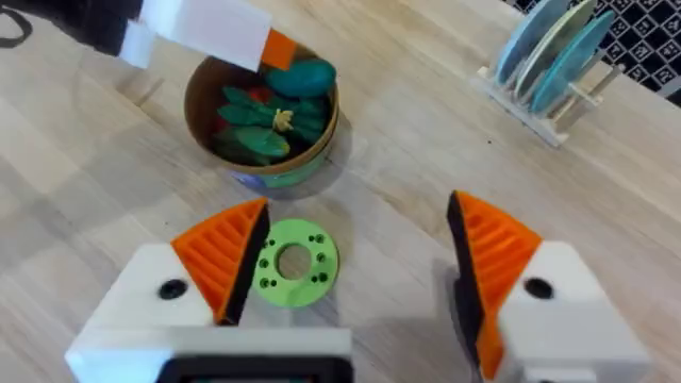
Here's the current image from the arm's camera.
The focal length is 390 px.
From the lens, the surface at [445, 246] is about 41.4 centimetres away.
The distance from the camera to the surface at [479, 34] is 49.7 centimetres.
Looking through the camera, the surface at [413, 109] is about 46.4 centimetres away.
The depth of the surface at [1, 169] is 43.8 centimetres.
From the lens, the surface at [308, 101] is about 37.9 centimetres away.
